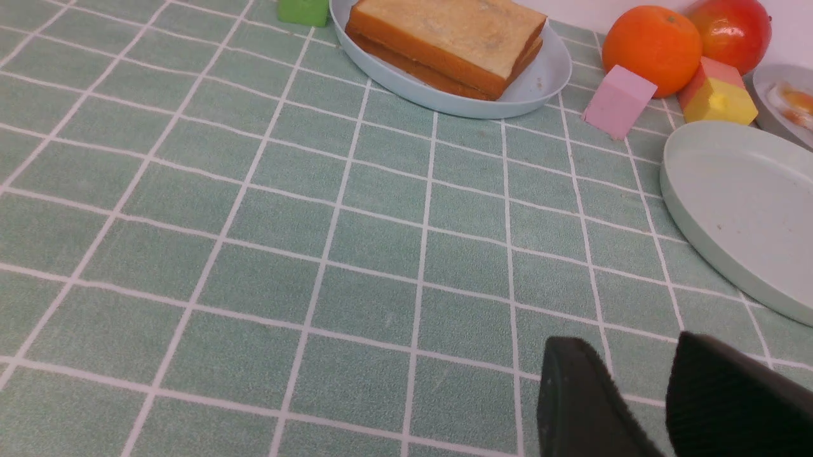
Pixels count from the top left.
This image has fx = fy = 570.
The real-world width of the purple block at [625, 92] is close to 3.5 cm.
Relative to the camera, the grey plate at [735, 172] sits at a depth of 42.7 cm.
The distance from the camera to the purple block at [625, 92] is 41.0 cm.
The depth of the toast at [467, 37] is 40.6 cm.
